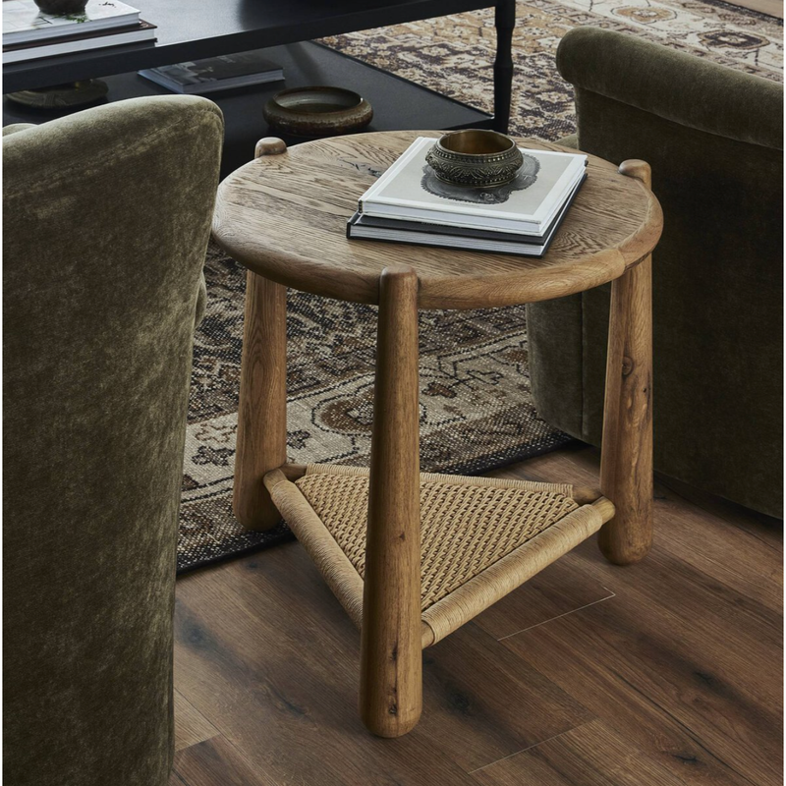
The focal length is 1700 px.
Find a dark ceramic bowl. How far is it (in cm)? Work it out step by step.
Pixel: (317, 111)
Edges: (262, 111), (373, 112)
Size in the image = √((373 − 262)² + (112 − 111)²) = 111 px
Actual size ≈ 22.4 cm
Distance from the camera = focal length × actual size / size in the image = 1700 × 22.4 / 111 = 343.1 cm
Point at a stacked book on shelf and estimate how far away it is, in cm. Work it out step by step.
Pixel: (471, 207)
Edges: (353, 215), (575, 196)
Size in the image = √((575 − 353)² + (215 − 196)²) = 223 px
Actual size ≈ 26.1 cm
Distance from the camera = focal length × actual size / size in the image = 1700 × 26.1 / 223 = 199.0 cm
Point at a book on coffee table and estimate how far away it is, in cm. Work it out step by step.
Pixel: (457, 234)
Edges: (347, 232), (553, 234)
Size in the image = √((553 − 347)² + (234 − 232)²) = 206 px
Actual size ≈ 24.0 cm
Distance from the camera = focal length × actual size / size in the image = 1700 × 24.0 / 206 = 198.1 cm
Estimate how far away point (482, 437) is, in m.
2.651
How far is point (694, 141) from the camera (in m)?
2.234
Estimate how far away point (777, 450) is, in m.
2.343
